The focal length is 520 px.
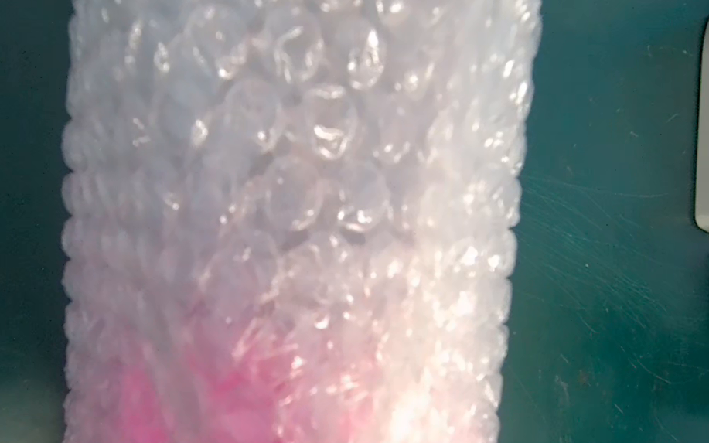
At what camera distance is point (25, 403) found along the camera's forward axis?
13.3 centimetres

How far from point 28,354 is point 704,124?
1.097ft

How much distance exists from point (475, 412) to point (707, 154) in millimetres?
257

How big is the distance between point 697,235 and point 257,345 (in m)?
0.306

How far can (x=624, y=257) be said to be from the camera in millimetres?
279

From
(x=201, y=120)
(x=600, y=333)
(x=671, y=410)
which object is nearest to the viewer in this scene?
(x=201, y=120)

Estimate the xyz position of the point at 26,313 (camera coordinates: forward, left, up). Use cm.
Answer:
(13.2, 8.9, -2.3)

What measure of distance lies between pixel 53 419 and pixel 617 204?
0.258 metres

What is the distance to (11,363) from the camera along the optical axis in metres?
0.130

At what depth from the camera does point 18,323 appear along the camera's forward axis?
0.131 m

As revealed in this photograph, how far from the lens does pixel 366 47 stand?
7.8cm

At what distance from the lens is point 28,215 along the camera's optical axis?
0.131m

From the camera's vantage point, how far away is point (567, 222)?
0.254 meters

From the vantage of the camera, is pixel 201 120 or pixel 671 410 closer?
pixel 201 120

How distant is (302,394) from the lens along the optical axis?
0.086 m

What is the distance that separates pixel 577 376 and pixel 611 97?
12.6 centimetres

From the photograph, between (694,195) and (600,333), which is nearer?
(600,333)

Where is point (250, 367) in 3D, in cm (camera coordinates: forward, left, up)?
(8.4, 1.8, -2.2)

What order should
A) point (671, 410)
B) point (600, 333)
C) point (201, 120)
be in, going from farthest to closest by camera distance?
point (671, 410) > point (600, 333) > point (201, 120)

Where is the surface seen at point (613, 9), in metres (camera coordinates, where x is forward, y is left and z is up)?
(0.268, -0.123, 0.097)

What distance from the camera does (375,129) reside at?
0.082 m

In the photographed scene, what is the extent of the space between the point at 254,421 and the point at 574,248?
0.687 ft
